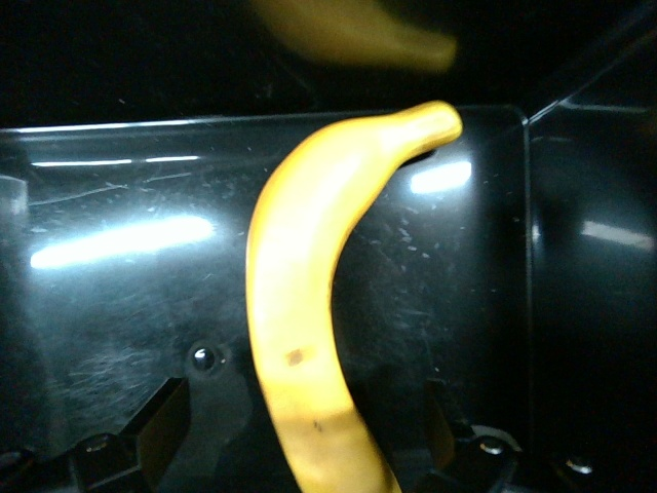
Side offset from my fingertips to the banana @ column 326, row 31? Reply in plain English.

Roughly 0.9cm to the right.

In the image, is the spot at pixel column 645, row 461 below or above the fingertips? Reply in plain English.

In the image, the spot at pixel column 645, row 461 is below the fingertips.

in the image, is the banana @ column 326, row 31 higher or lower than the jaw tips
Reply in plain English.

In the image, the banana @ column 326, row 31 appears higher than the jaw tips.

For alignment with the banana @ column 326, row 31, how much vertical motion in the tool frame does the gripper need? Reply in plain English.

13.3cm up in the tool frame.

